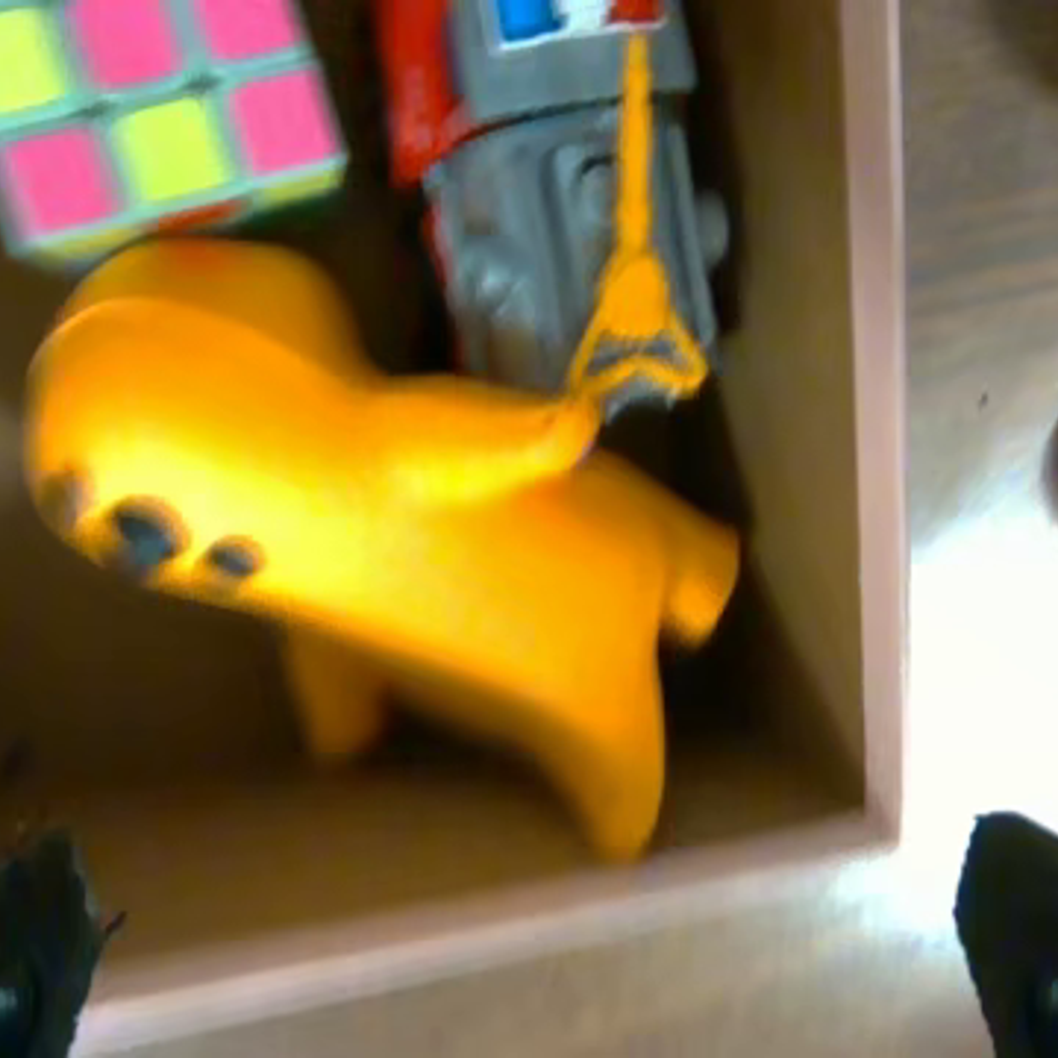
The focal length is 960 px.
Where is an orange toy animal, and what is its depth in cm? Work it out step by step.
Location: (401, 512)
Edge pixels: (33, 369), (656, 681)
Span in the image = √((656 - 33)² + (681 - 369)²) = 697 px
Physical span ≈ 12.8 cm
Depth = focal length × physical span / span in the image = 960 × 12.8 / 697 = 17.6 cm
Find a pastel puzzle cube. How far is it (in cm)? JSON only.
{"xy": [145, 119], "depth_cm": 16.2}
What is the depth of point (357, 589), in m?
0.174
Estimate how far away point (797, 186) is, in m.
0.171
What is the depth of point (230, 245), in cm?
18.1
